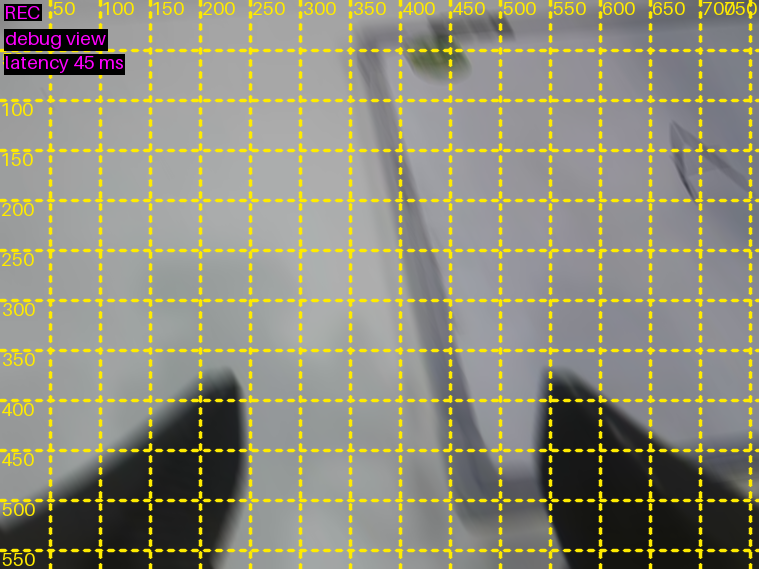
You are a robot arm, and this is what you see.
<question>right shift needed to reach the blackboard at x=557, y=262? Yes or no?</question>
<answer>Yes</answer>
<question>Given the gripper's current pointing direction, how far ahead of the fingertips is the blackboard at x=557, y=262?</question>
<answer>26.4 cm forward.</answer>
